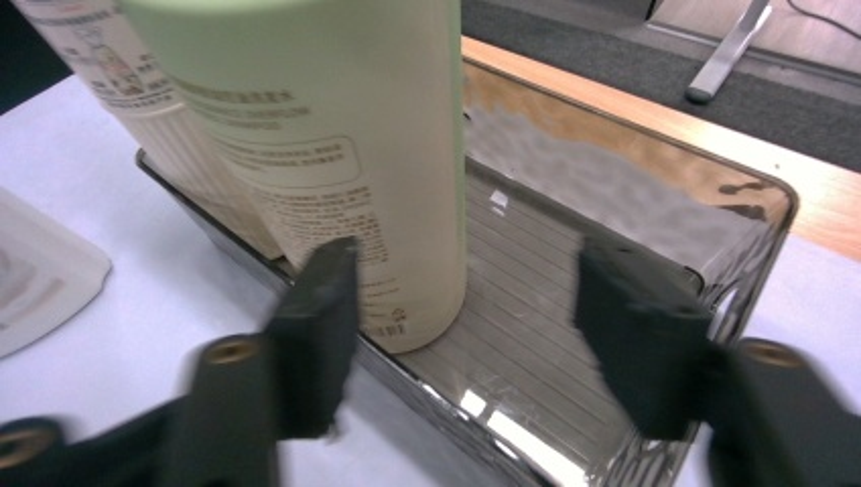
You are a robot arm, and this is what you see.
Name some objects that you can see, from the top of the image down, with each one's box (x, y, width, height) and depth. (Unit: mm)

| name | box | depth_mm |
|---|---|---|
| white bottle | [14, 0, 266, 258] | 142 |
| white plastic object | [0, 187, 112, 170] | 233 |

